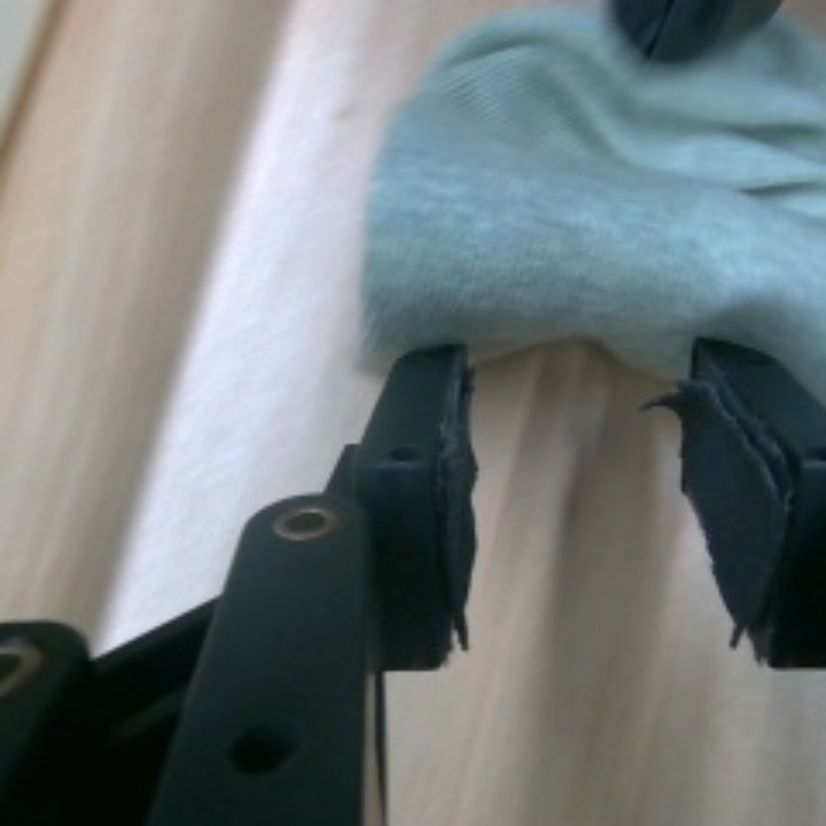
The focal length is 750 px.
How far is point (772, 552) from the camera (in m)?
0.08
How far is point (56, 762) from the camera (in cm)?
5.3
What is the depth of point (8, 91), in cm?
13.2
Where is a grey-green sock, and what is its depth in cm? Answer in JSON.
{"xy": [659, 225], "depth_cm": 9.1}
